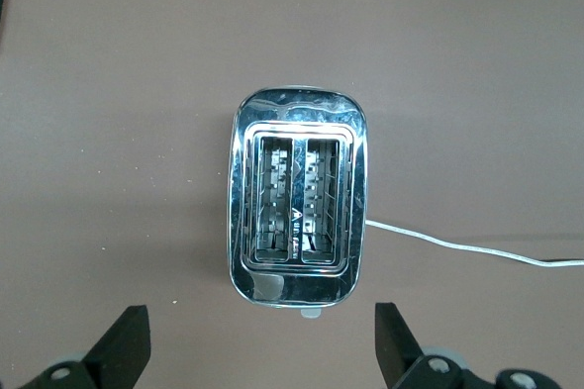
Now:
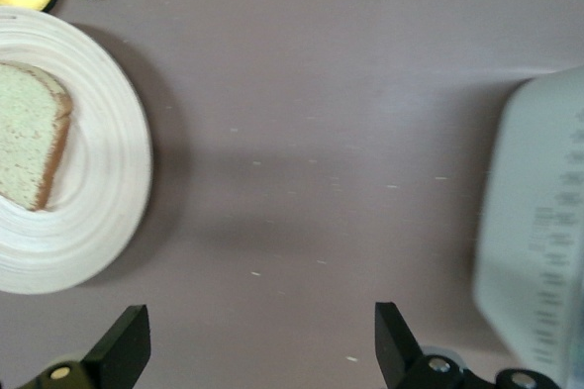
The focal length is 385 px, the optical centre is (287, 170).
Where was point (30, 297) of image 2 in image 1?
out of view
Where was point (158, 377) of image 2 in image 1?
[37, 333]
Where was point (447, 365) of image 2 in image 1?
on the gripper
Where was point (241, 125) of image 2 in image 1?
[86, 146]
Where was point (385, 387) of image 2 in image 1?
on the gripper
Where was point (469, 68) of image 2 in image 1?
[227, 103]
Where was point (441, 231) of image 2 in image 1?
[222, 206]
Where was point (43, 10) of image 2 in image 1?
out of view
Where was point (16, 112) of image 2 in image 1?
out of view
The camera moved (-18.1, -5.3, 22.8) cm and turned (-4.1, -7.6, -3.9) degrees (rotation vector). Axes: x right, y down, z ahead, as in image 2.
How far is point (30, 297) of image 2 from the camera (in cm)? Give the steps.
In image 1: out of view, so can't triangulate
Estimated depth: about 46.5 cm
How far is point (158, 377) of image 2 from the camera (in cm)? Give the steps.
In image 1: (37, 333)
Lens distortion: small
With the camera's turn undone = (37, 333) rotated by (4.1, 7.6, 3.9) degrees = (101, 277)
Disparity in y = 277 - 377 = -100 px
Pixels from centre = 277 - 170 = 107 px
Depth = (focal length * move down - pixels from centre * move ahead) / disparity = (385 * (-5.3) - 107 * 22.8) / (-100) = (-2040.5 - 2439.6) / (-100) = -4480.1 / (-100) = 44.8 cm
